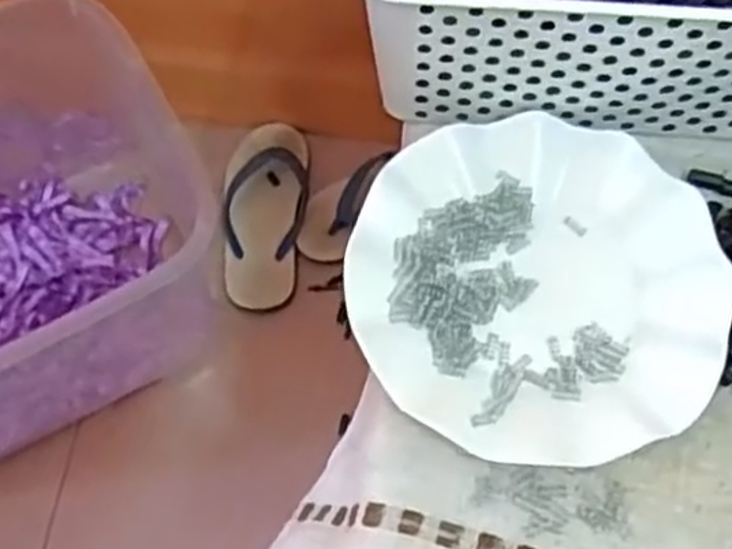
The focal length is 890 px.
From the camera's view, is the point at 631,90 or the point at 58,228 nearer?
the point at 631,90

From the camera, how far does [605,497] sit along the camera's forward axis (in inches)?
16.03

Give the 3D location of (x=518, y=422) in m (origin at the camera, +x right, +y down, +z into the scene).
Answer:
(0.070, 0.069, 0.412)

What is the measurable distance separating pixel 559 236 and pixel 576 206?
1.9cm

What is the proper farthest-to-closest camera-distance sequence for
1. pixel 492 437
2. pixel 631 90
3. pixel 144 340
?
pixel 144 340 > pixel 631 90 > pixel 492 437

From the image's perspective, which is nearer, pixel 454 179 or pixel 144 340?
pixel 454 179

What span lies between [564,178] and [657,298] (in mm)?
81

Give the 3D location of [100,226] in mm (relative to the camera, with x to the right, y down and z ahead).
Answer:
(-296, -54, 1009)

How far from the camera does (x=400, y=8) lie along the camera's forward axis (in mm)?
415

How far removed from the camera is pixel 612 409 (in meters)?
0.41

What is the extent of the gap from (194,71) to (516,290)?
63.4 centimetres

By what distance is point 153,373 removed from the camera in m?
0.95

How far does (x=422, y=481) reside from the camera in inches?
16.29

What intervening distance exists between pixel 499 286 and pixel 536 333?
3.1 cm

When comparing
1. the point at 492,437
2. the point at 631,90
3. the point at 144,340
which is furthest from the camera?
the point at 144,340

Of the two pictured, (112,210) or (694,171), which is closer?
(694,171)

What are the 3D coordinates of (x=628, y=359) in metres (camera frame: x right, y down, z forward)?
(0.127, 0.041, 0.428)

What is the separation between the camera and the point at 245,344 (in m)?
0.98

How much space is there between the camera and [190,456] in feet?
3.13

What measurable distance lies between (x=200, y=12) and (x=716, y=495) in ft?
2.33

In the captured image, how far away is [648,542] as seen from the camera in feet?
1.31

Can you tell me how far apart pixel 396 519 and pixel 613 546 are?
98mm

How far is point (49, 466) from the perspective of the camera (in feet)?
2.98
